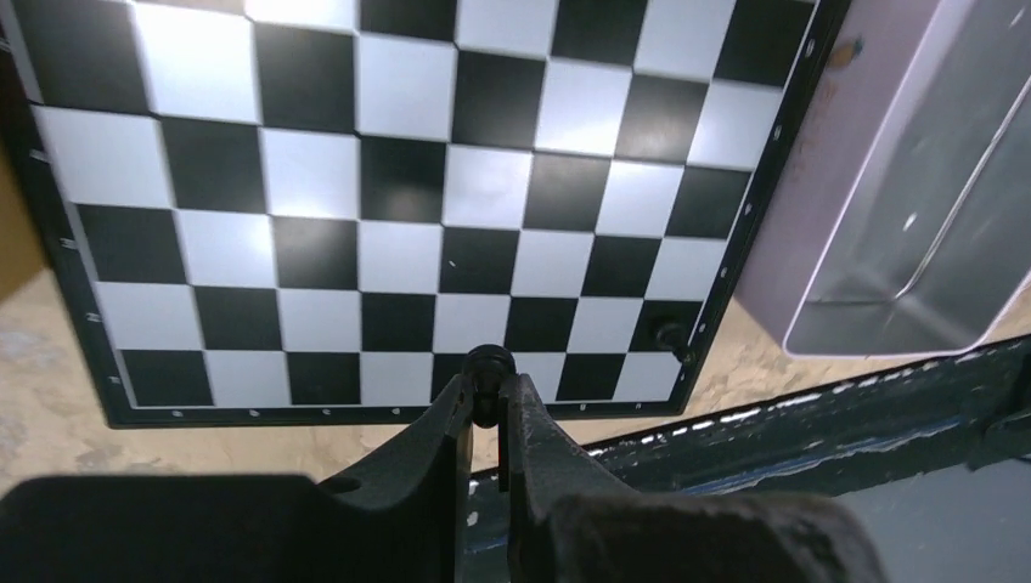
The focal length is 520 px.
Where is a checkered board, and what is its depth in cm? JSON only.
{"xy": [381, 182], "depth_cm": 19.1}
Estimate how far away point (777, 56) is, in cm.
19.2
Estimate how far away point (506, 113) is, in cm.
18.6
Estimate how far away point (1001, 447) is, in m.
0.384
